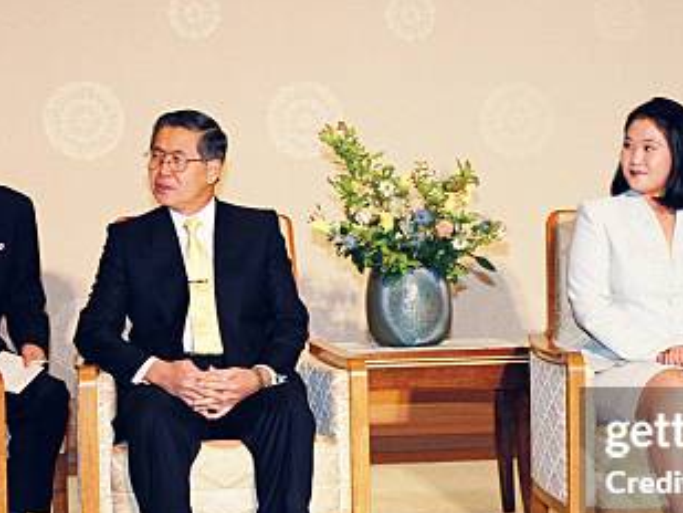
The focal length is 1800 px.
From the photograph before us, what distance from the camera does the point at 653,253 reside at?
16.7 feet

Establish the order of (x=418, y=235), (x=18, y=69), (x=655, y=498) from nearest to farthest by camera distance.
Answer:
(x=655, y=498) → (x=418, y=235) → (x=18, y=69)

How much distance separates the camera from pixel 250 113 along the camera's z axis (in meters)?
6.92

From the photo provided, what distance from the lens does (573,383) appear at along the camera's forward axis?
15.8 ft

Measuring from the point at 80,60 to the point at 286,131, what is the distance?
812 mm

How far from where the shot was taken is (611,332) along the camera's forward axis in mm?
5005

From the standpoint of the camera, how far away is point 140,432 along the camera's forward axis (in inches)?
181

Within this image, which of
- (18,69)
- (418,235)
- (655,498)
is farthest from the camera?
(18,69)

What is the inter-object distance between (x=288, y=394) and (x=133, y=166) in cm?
236

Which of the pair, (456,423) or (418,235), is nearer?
(418,235)

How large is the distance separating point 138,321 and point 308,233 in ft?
6.60

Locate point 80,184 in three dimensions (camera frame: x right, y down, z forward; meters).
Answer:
(-0.98, -0.27, 6.88)

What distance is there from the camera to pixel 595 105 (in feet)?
23.1

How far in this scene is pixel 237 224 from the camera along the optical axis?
5057mm

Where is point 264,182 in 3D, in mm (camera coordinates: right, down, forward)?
(-296, -284, 6946)

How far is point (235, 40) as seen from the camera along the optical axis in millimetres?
6904

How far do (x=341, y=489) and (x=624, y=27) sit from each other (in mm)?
2970

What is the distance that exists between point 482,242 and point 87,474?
5.40 feet

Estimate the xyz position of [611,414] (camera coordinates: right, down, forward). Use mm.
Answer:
(740, 434, 4894)

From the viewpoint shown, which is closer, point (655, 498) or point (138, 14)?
point (655, 498)

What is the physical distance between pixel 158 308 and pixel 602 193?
262 centimetres

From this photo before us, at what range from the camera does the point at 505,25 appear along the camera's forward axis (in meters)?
7.01

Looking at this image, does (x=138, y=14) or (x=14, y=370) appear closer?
(x=14, y=370)
